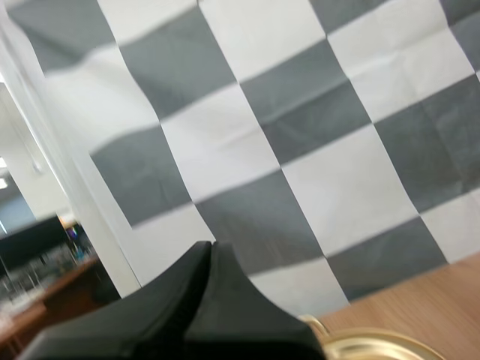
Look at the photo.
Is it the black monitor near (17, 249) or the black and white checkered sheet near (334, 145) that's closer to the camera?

Closer: the black and white checkered sheet

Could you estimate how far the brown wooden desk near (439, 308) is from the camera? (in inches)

13.9 inches or so.

